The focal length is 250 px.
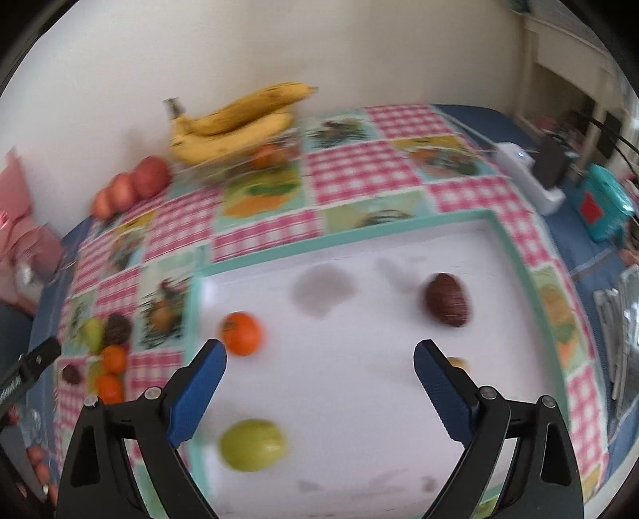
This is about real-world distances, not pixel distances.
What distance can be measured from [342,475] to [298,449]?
4.0 cm

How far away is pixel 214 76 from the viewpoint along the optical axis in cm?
28.5

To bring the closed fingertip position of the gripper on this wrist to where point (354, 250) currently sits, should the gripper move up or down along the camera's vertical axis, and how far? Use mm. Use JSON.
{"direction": "up", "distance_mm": 58}

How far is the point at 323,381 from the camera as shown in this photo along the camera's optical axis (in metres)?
0.173

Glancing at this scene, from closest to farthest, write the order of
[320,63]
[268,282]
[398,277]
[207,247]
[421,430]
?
1. [421,430]
2. [398,277]
3. [268,282]
4. [207,247]
5. [320,63]

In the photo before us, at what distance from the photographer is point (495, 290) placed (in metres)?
0.179

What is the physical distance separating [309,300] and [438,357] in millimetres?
132

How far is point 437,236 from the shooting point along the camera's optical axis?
0.212 m

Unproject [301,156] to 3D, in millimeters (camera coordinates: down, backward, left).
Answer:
(-168, -320, 24)

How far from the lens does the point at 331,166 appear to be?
28.9 cm

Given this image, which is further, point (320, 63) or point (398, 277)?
point (320, 63)

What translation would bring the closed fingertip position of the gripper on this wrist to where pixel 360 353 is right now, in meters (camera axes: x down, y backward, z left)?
(0.024, -0.050, -0.031)

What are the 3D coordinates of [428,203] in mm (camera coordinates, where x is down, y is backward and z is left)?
(-74, -231, -115)

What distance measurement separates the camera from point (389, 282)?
203 mm

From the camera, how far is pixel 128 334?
22.3cm

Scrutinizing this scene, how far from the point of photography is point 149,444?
0.042 metres

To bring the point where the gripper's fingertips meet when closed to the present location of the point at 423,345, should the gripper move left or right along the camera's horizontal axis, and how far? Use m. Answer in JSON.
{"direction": "right", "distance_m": 0.047}

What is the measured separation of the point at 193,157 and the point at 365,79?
320 mm

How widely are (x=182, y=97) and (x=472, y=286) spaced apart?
51.2 centimetres

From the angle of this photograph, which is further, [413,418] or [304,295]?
[304,295]

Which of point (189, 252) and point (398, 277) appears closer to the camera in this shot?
point (398, 277)

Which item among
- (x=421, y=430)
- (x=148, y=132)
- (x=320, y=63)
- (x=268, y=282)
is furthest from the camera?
(x=148, y=132)

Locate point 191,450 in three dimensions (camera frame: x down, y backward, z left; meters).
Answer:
(0.136, -0.134, 0.099)

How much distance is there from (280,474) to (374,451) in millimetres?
74

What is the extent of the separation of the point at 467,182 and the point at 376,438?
0.911 feet

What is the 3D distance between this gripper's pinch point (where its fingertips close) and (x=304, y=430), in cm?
8.6

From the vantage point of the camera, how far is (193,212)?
0.298 m
